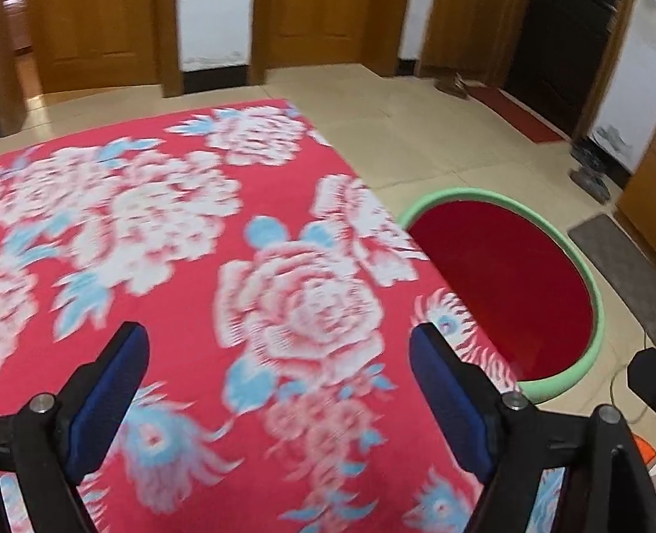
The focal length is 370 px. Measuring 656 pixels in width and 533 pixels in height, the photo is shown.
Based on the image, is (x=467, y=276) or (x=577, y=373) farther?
(x=467, y=276)

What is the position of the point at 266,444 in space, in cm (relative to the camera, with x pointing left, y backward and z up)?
(3.1, -18.3, -9.8)

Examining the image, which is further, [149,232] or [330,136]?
[330,136]

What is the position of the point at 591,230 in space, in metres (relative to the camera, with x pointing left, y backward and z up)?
(-1.193, -1.344, 0.118)

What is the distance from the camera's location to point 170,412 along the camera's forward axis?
18.3cm

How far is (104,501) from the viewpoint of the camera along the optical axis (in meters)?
0.14

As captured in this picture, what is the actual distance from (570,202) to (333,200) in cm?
165.2

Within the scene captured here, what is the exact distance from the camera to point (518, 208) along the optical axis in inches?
15.34

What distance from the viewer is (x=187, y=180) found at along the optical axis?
0.32 metres

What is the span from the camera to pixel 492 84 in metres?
2.42

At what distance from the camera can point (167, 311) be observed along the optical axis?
225mm

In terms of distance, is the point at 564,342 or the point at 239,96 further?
the point at 239,96

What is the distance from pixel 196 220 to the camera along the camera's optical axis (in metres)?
0.29

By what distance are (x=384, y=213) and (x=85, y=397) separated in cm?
28.6

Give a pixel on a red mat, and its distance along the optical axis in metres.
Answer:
(521,116), 2.103 metres

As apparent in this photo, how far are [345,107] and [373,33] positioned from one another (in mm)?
778

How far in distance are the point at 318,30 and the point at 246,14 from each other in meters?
0.61

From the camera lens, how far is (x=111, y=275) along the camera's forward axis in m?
0.23
